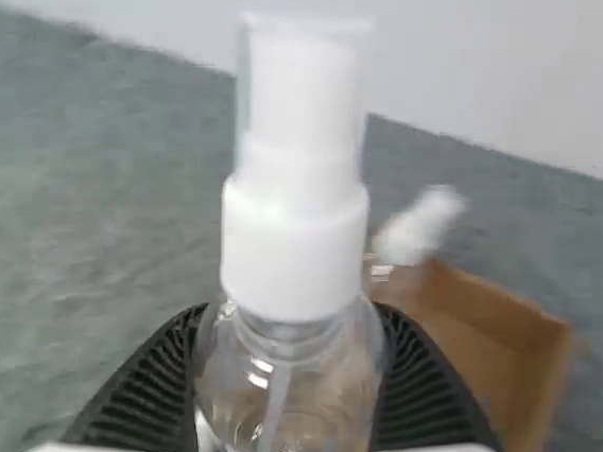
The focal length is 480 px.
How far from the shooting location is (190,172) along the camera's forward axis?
1.450 ft

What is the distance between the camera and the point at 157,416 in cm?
8.9

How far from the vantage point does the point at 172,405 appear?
0.092 meters

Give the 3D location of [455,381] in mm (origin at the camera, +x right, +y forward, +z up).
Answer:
(30, 94, -31)

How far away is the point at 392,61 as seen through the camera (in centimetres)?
50.9

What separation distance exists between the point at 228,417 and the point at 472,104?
1.591 feet

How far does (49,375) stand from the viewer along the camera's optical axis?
0.335 meters

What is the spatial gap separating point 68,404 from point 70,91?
322mm

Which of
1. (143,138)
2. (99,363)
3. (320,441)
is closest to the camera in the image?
(320,441)

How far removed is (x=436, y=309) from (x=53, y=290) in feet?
0.974

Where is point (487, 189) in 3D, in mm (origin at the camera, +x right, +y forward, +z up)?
(182, 464, 36)

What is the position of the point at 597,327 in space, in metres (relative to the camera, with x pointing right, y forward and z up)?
(0.233, 0.375, -0.080)

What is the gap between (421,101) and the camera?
530mm

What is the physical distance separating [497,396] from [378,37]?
0.358m

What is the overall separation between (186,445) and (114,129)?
1.418ft

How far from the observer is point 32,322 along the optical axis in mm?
358

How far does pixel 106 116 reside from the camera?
0.476 metres

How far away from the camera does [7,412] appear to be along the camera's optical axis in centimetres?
31.6

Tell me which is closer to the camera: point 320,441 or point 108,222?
point 320,441

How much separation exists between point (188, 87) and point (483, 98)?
1.025 feet

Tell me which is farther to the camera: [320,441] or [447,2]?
[447,2]

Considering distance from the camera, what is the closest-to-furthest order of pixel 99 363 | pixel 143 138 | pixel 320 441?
pixel 320 441 → pixel 99 363 → pixel 143 138

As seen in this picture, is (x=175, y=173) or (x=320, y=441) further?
(x=175, y=173)
